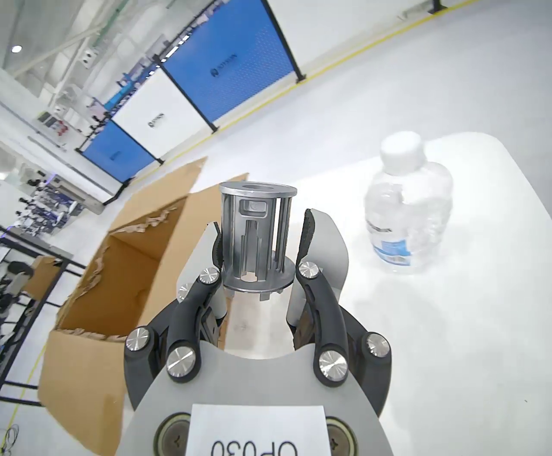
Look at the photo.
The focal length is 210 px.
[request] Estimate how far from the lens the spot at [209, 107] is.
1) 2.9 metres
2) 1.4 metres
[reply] 1
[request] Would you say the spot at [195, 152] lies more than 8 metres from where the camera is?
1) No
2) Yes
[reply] 1
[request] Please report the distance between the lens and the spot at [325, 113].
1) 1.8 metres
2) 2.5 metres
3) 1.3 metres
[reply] 1
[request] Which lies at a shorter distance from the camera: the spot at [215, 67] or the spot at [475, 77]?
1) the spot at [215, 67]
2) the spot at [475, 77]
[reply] 2
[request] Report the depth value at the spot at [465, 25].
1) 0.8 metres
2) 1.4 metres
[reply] 2
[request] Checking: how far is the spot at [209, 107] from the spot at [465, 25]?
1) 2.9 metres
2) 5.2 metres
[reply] 1
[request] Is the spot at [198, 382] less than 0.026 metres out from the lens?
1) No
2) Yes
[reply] 1
